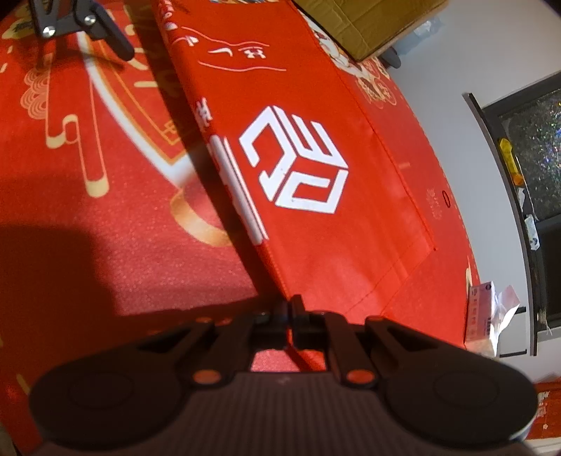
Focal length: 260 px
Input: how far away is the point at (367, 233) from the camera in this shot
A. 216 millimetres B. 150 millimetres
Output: A.
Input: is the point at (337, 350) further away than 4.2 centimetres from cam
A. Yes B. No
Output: A.
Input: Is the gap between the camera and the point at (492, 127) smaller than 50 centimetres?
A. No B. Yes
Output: A.
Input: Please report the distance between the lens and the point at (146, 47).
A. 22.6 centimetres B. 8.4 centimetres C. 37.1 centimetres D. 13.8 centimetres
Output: D.
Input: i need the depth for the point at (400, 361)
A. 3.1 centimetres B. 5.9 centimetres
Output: B.
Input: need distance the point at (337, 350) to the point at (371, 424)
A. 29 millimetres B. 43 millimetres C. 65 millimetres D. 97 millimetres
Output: A.
